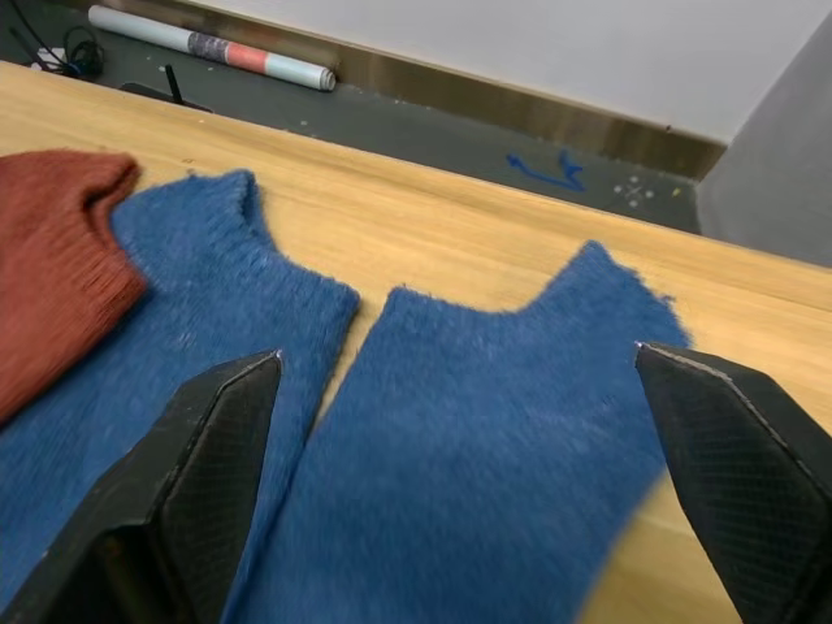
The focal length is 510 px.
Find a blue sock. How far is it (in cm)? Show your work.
Pixel: (481, 460)
Edge pixels: (340, 390), (613, 541)
Size in pixels = sqrt((613 - 340)**2 + (541 - 390)**2) = 312 px
Actual size ~ 8.4 cm
Distance = focal length * actual size / size in pixels = 510 * 8.4 / 312 = 13.7 cm
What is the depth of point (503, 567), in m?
0.125
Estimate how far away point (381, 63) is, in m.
1.015
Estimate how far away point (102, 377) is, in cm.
15.4
